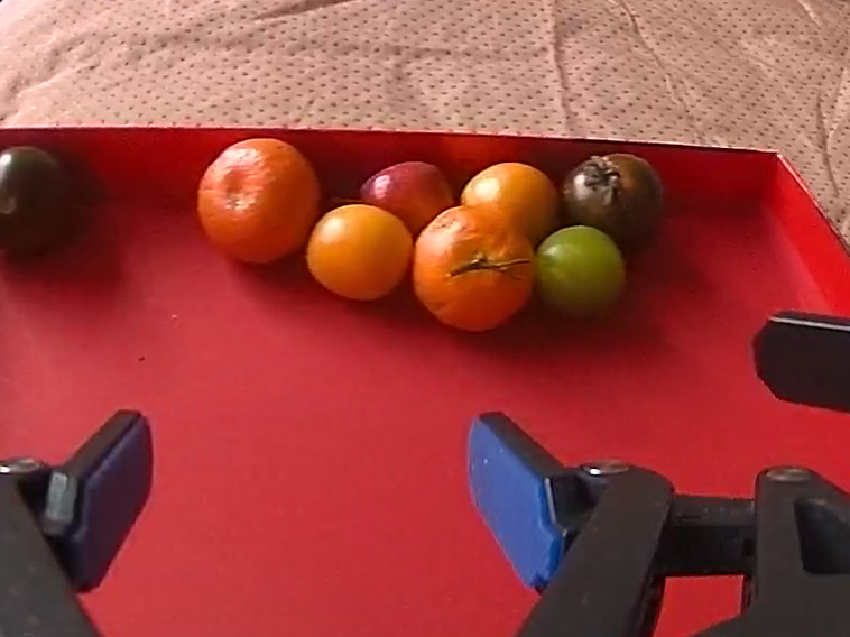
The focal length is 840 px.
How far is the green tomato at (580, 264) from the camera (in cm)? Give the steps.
Actual size ≈ 2.9 cm
Opposite edges: (580, 225), (580, 315)
Apparent size = 315 − 225 = 90 px
Distance from the camera = focal length × actual size / apparent size = 840 × 2.9 / 90 = 27.1 cm
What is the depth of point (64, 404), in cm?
23.6
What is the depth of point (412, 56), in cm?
39.6
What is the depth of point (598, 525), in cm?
8.5
